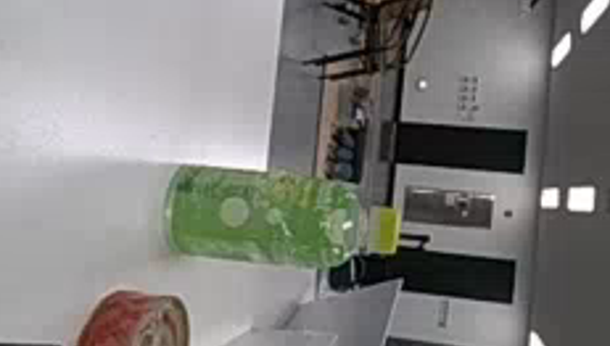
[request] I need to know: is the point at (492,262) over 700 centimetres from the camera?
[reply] Yes.
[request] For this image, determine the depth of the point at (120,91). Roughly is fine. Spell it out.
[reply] Thirty-two centimetres.
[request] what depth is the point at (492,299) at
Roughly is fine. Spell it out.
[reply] One thousand fifty-four centimetres.
